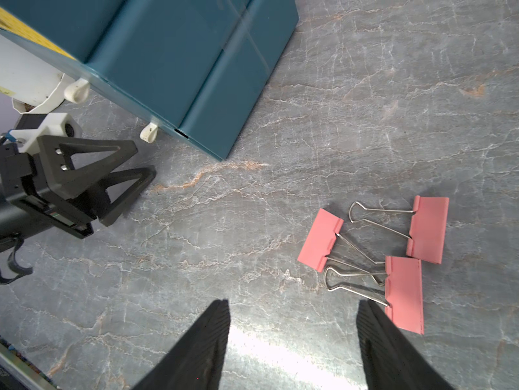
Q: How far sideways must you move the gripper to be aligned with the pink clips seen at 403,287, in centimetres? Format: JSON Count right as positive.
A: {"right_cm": 8.9}
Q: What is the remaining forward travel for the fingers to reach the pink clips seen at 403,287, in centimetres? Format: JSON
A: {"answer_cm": 6.2}
